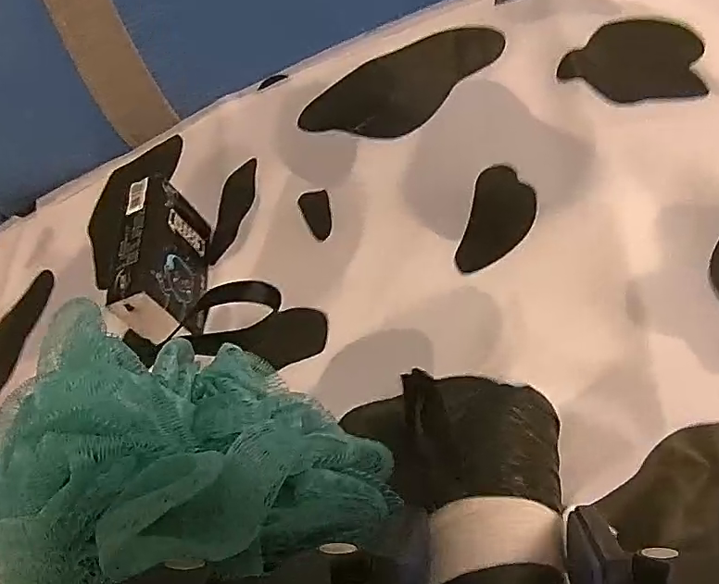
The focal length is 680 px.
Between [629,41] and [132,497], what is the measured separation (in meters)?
0.259

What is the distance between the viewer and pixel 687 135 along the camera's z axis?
0.734 ft

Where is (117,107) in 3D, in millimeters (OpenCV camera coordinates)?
(-153, -114, 404)

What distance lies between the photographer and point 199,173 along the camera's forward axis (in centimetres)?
38.1

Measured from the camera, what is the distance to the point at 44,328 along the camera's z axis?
39.0cm

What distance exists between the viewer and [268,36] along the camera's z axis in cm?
36.4

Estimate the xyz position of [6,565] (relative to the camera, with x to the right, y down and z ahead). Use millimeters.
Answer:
(-91, 63, 147)

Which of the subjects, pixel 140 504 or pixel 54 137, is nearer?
pixel 140 504

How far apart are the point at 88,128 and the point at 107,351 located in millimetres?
303

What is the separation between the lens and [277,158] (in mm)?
348

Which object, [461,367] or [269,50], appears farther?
[269,50]

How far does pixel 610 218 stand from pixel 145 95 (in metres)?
0.293

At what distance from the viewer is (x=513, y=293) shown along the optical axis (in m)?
0.226

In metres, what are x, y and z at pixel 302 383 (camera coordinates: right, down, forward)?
(-0.022, 0.034, 0.261)

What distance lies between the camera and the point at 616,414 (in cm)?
18.7

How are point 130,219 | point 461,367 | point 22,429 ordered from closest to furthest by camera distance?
point 22,429 < point 461,367 < point 130,219

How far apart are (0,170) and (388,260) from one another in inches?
13.70

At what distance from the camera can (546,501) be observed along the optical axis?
13.0cm

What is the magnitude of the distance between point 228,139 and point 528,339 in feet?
0.754

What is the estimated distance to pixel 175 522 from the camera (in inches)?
5.23

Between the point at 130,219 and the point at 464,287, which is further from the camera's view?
the point at 130,219

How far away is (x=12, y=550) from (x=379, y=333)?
0.490 feet

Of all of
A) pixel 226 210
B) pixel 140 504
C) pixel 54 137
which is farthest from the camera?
pixel 54 137
